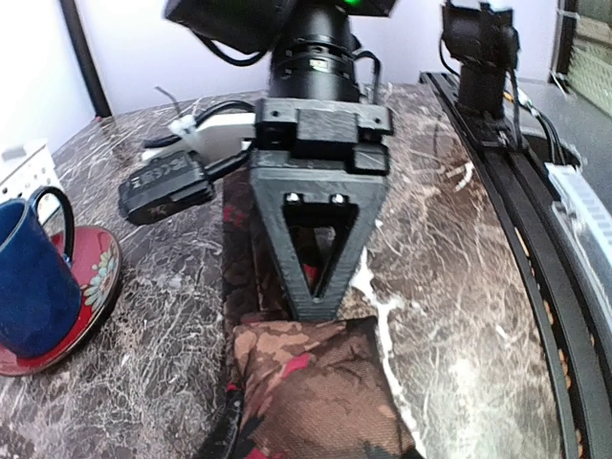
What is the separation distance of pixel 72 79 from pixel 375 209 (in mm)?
782

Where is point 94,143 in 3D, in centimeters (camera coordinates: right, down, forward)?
(-36.5, -15.6, 49.6)

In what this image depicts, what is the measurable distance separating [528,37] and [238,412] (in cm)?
71.8

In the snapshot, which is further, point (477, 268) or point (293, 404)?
point (477, 268)

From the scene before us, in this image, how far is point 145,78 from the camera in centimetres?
63.5

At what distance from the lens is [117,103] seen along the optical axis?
689mm

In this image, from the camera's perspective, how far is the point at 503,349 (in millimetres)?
153

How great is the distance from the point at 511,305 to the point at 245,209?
0.21 m

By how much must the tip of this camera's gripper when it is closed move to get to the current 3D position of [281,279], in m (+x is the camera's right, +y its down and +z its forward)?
(-0.010, -0.031, 0.063)

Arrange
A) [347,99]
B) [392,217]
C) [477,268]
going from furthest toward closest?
[392,217] → [477,268] → [347,99]

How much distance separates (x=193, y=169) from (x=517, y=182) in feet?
0.93

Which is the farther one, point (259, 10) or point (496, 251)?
point (496, 251)

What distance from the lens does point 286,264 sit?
152 mm

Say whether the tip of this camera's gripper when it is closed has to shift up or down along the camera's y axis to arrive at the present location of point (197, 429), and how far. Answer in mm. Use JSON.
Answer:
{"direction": "down", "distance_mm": 50}

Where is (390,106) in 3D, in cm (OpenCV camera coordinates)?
(12.8, -17.1, 41.9)

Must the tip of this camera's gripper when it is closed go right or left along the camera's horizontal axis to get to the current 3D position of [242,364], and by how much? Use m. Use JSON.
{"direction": "left", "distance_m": 0.019}

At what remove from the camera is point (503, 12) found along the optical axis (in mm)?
244

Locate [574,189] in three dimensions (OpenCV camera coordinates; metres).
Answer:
(0.267, -0.040, 0.237)

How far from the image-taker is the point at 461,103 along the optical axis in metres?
0.36

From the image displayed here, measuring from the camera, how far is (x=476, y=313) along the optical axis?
17.4 centimetres

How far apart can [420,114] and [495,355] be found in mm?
329

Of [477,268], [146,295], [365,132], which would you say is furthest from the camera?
[146,295]

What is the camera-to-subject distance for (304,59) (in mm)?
168

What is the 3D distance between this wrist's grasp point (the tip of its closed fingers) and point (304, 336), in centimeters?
2.3

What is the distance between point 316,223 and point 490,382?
0.423 ft

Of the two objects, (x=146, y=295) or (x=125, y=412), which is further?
(x=146, y=295)

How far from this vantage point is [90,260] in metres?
0.24
